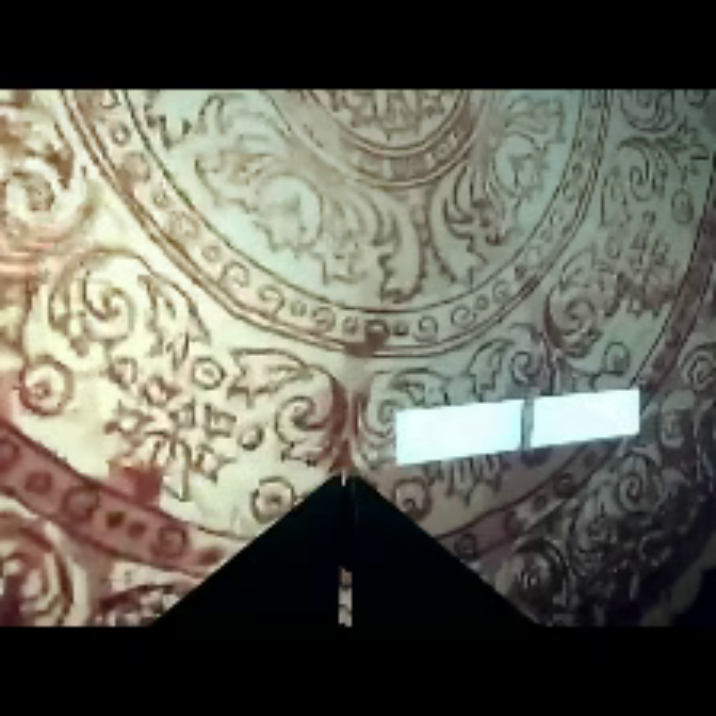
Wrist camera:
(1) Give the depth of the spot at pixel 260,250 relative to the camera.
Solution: 47.2 centimetres
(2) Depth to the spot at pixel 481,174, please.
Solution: 54.1 centimetres
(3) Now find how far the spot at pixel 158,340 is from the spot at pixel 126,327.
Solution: 2.0 centimetres
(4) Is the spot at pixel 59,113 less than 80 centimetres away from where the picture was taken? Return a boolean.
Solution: True
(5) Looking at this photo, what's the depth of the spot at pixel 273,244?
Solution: 47.5 centimetres
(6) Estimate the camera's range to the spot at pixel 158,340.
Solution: 44.7 centimetres
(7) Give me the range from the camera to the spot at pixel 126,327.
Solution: 43.8 centimetres
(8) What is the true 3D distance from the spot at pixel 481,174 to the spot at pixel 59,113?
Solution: 28.2 centimetres
